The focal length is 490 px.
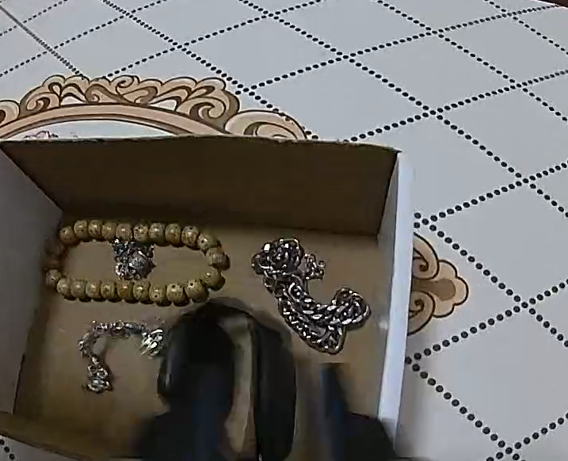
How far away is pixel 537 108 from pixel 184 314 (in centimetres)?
22.5

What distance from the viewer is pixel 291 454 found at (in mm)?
190

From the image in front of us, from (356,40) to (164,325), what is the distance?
201 millimetres

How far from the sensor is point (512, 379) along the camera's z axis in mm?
195

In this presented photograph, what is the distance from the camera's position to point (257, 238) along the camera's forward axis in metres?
0.23

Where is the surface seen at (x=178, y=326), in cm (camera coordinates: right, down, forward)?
(-4.6, 4.2, 21.0)

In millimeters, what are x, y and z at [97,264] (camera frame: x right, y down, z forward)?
(-95, 17, 235)

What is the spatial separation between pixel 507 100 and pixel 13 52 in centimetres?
35.1

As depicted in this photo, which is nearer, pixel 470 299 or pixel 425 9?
pixel 470 299

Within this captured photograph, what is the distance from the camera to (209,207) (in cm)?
22.2

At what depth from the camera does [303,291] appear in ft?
0.71

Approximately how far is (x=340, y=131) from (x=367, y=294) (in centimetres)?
9.1

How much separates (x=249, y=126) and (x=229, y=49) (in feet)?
0.21

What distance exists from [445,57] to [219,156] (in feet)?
0.56

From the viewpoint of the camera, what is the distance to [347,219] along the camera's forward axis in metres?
0.21

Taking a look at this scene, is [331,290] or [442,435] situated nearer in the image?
[442,435]

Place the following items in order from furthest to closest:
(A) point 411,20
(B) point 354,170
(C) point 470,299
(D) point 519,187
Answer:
(A) point 411,20 → (D) point 519,187 → (C) point 470,299 → (B) point 354,170

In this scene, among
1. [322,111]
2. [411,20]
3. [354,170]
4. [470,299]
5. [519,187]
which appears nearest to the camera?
[354,170]

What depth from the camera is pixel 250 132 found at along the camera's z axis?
26.2 cm

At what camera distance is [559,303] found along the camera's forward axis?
8.13 inches

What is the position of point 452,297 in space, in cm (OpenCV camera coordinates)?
(7.8, 3.0, 21.4)

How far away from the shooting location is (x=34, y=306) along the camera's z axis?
0.741ft

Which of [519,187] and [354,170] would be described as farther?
[519,187]
